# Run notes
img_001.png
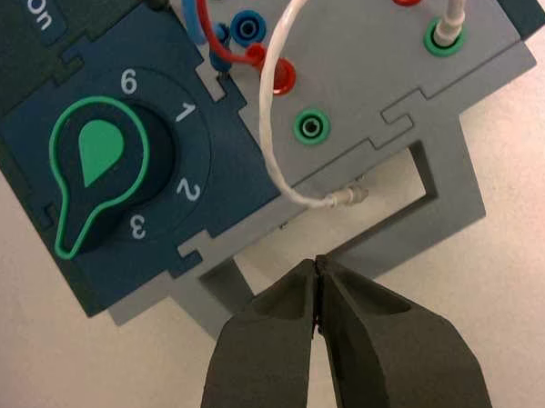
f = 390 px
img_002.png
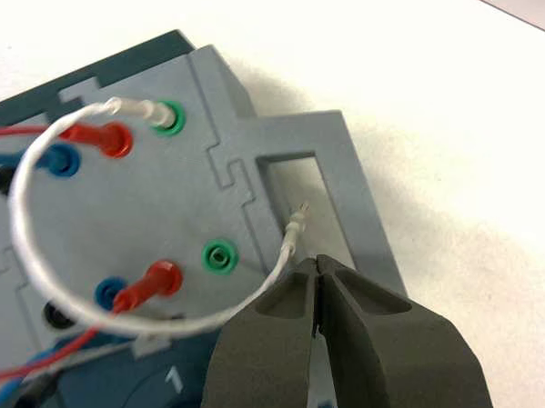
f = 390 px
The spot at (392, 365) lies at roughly 7 centimetres from the camera.
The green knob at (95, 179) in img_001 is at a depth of 15 centimetres.
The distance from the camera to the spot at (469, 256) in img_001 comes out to 22 centimetres.
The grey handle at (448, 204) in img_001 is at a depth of 14 centimetres.
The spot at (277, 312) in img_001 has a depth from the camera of 9 centimetres.
